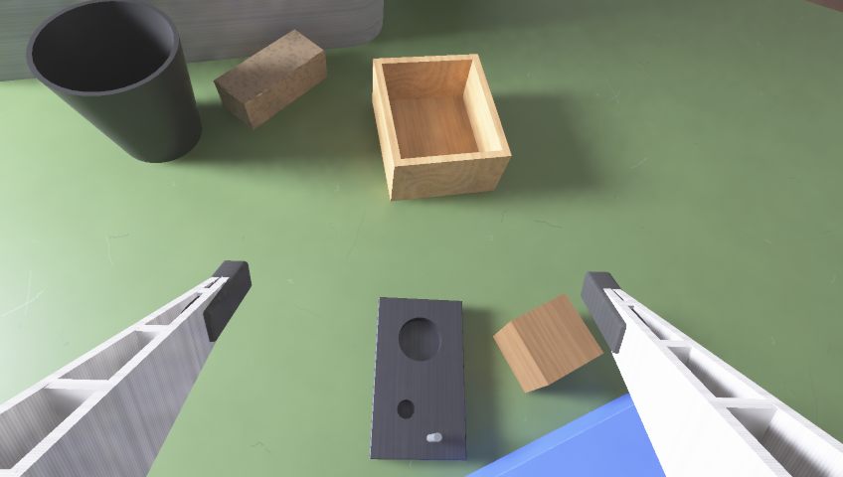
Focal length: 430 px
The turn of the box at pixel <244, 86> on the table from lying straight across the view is 51 degrees.
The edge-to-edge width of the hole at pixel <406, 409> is 0.4 inches.
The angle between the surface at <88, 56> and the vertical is 9 degrees.
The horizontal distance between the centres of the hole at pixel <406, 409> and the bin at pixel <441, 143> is 8.2 inches.
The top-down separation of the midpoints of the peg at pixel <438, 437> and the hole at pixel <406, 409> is 0.8 inches.
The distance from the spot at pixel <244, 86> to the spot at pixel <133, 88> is 3.5 inches.
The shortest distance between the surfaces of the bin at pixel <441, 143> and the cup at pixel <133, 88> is 5.1 inches.
